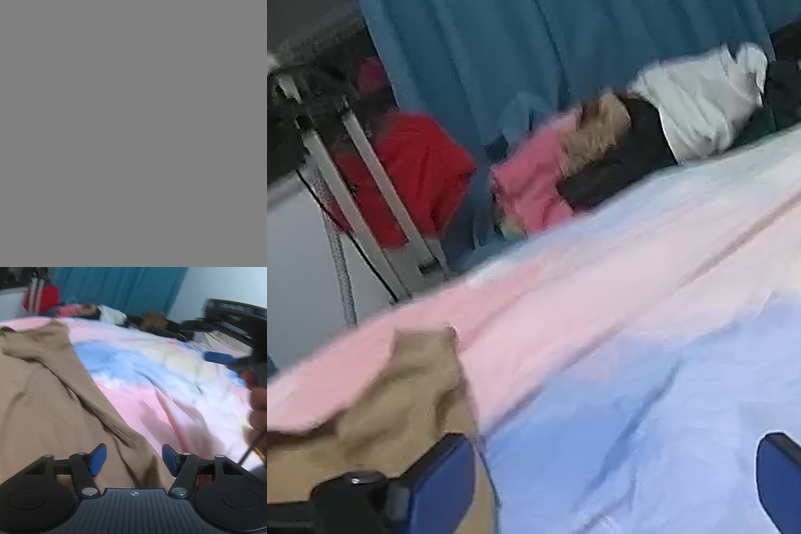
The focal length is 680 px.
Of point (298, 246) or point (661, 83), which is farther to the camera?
point (298, 246)

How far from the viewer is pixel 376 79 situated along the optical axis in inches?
71.84

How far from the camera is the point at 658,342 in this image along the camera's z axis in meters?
0.523

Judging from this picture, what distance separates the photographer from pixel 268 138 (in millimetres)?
1955

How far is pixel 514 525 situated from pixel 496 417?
0.449 feet

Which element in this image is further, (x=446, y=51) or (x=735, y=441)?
(x=446, y=51)

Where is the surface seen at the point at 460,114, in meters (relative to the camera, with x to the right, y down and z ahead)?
(-0.199, -0.402, 1.753)

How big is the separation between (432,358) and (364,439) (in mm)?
94

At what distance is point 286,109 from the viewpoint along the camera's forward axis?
47.27 inches

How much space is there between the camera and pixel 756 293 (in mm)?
515

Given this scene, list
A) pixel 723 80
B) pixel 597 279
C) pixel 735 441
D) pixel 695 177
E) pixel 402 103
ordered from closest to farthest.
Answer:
pixel 735 441, pixel 597 279, pixel 695 177, pixel 723 80, pixel 402 103

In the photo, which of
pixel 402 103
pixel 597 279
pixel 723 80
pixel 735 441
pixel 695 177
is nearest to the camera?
pixel 735 441

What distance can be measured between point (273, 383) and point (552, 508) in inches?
20.33

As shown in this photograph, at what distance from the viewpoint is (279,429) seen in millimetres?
653

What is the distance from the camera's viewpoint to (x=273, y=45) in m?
1.874

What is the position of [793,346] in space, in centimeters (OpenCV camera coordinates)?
(17.5, 5.3, 43.3)

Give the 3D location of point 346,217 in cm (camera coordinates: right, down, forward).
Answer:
(-37.9, -9.9, 132.2)

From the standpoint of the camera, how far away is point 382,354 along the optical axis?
731 mm

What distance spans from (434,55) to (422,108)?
14.5cm

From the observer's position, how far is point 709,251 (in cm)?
61.1

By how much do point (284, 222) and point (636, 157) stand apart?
1.081 meters

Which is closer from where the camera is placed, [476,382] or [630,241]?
[476,382]

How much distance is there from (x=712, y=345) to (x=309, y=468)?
36.7 cm
